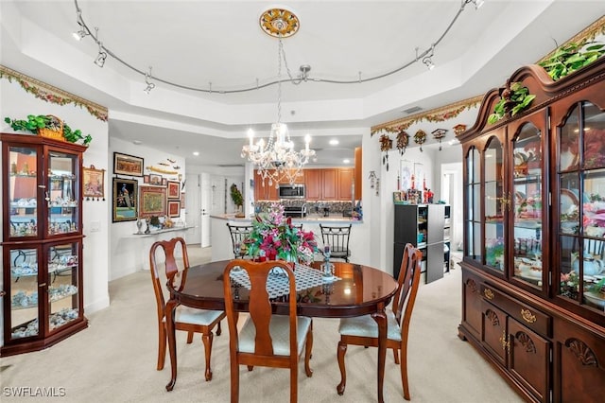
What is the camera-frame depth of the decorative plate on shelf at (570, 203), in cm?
156.1
